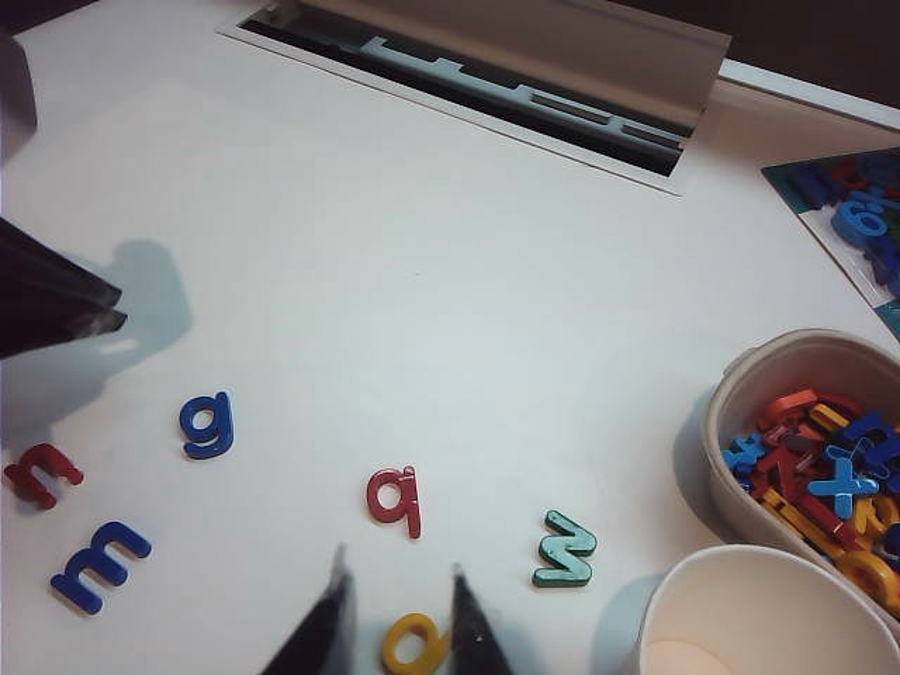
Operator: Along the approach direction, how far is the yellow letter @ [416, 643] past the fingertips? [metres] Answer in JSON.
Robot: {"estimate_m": 0.091}
